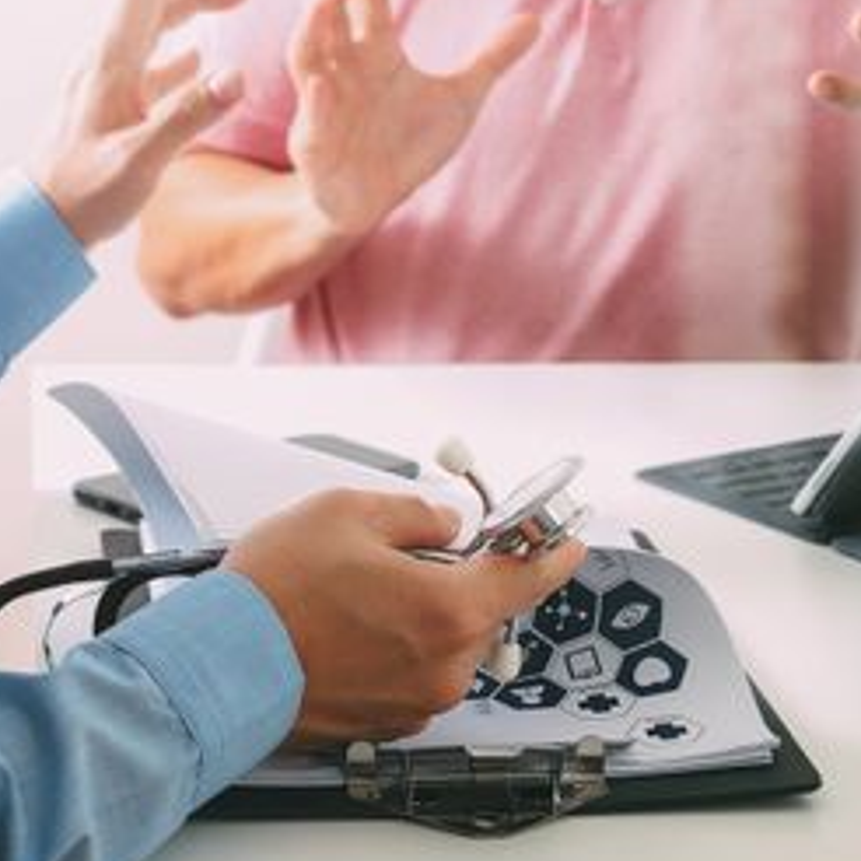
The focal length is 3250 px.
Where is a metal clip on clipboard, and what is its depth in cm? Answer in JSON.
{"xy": [477, 785], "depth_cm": 122.7}
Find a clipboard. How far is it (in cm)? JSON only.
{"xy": [519, 789], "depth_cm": 122.9}
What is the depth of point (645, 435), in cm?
172.3
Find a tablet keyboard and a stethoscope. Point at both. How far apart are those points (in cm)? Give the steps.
Tablet keyboard: pixel (754, 481), depth ≈ 160.7 cm
Stethoscope: pixel (498, 533), depth ≈ 125.8 cm
Offset across the image ≈ 14.4 cm
Depth offset = 160.7 − 125.8 = 34.9 cm
Distance = √(offset across the image² + depth offset²) = √(14.4² + 34.9²) = 37.8 cm
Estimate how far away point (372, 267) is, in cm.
218.2
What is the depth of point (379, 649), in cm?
123.3
